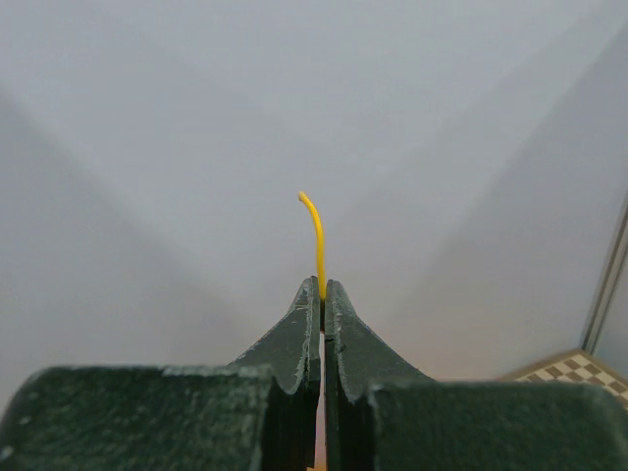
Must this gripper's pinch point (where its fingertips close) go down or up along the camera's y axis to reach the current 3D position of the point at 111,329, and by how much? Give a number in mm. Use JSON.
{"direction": "down", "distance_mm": 97}

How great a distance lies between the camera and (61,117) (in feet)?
1.397

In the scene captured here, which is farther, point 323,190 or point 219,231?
point 323,190

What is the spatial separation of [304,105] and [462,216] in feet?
1.147

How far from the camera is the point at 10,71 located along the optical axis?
1.298 feet

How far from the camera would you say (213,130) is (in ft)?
1.616

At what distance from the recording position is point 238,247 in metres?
0.562

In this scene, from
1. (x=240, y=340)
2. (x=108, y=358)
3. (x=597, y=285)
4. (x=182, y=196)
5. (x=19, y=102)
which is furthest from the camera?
(x=597, y=285)

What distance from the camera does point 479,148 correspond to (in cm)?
67.5

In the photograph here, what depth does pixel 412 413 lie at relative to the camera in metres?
0.032

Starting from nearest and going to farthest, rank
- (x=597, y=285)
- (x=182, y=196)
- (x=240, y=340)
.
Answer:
1. (x=182, y=196)
2. (x=240, y=340)
3. (x=597, y=285)

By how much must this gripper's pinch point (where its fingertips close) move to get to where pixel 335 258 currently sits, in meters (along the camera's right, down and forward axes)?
(0.029, 0.016, 0.486)

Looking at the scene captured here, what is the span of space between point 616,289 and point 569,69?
576mm

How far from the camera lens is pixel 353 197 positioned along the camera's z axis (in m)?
0.609

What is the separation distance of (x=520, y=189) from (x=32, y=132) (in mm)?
728

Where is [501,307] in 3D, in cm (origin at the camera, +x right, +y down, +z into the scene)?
(38.8, 14.9, 86.1)

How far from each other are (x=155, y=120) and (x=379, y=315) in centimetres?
46.2

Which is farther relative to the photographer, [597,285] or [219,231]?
[597,285]

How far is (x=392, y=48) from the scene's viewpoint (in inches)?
21.55

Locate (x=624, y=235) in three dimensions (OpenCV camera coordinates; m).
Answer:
(0.695, -0.001, 0.920)

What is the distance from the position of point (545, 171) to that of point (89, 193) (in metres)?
0.732

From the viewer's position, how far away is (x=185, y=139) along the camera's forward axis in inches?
19.04

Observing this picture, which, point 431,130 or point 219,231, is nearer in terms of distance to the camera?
point 219,231

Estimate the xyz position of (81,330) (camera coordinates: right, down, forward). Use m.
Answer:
(-0.278, 0.114, 0.512)

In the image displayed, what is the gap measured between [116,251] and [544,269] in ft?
2.654

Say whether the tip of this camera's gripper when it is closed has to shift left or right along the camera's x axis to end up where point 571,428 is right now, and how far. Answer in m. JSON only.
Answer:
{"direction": "right", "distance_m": 0.016}

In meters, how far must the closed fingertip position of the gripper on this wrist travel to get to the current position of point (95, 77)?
0.394
